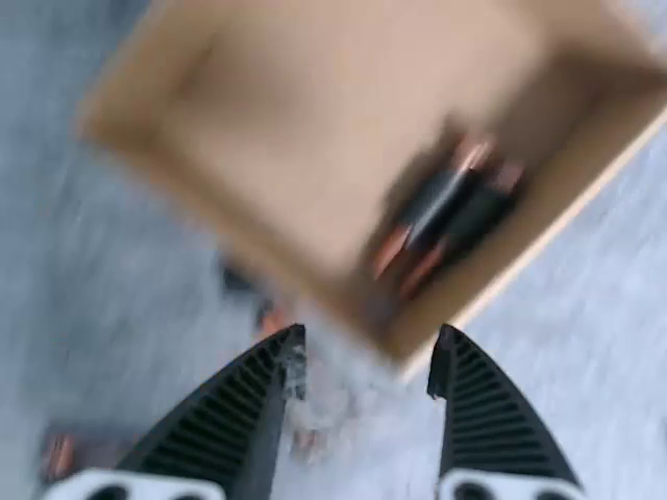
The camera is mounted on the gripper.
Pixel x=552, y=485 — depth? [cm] It's about 7.5 cm away.
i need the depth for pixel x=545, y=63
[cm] The depth is 19.8 cm.
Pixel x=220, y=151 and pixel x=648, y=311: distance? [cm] Straight line: 21.1 cm.
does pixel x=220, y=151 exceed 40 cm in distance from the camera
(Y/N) N
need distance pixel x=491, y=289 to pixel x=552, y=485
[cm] Roughly 9.8 cm.
